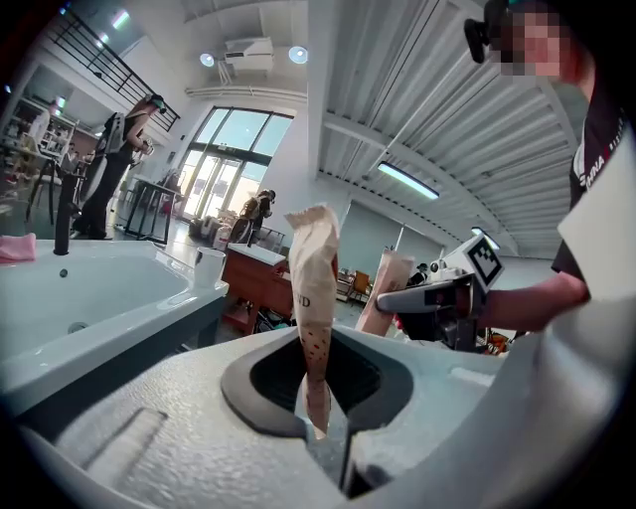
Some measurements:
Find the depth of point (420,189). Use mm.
~2057 mm

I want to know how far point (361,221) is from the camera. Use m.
~3.852 m

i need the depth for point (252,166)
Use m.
~3.803 m

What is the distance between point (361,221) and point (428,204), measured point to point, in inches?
~67.9 in

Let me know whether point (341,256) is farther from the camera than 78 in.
yep

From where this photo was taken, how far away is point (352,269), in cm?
~391.3 cm

